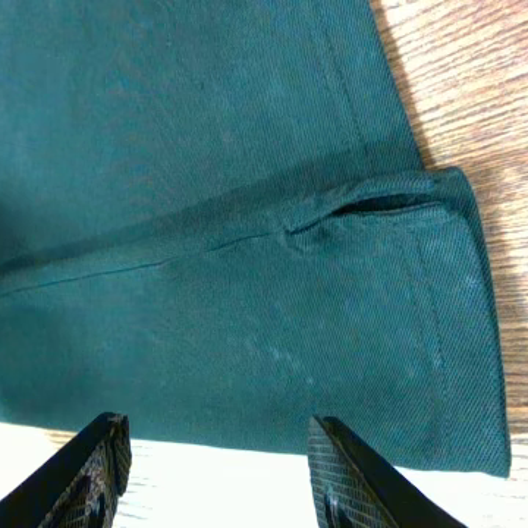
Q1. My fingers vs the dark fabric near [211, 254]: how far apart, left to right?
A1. left by 3 mm

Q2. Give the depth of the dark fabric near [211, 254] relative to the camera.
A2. 197 mm

